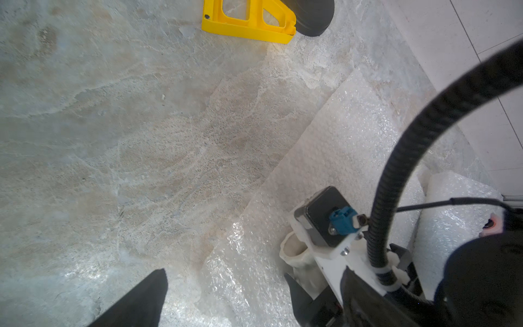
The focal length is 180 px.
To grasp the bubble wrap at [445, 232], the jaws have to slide right.
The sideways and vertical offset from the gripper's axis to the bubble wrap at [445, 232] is 36 cm to the right and 17 cm down.
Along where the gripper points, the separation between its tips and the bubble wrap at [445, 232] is 20 cm.
